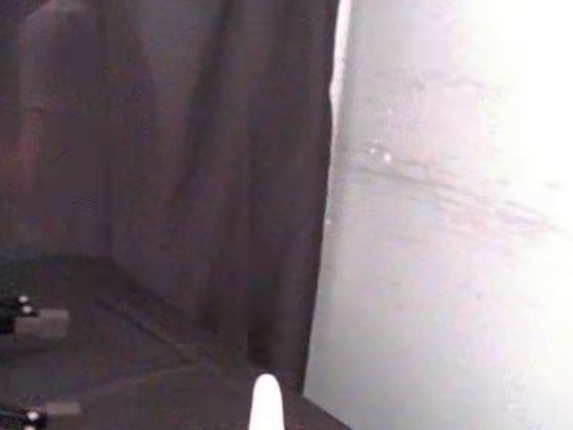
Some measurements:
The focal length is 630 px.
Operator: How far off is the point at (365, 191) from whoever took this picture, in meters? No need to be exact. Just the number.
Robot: 0.89
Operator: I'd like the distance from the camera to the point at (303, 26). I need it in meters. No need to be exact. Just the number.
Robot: 0.86
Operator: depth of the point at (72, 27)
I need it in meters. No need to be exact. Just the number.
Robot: 0.77
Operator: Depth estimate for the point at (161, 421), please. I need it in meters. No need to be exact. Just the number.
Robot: 0.51
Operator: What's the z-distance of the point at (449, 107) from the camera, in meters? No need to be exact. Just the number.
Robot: 0.79
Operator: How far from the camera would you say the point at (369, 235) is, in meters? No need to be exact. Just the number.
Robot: 0.90
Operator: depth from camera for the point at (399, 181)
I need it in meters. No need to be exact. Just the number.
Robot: 0.85
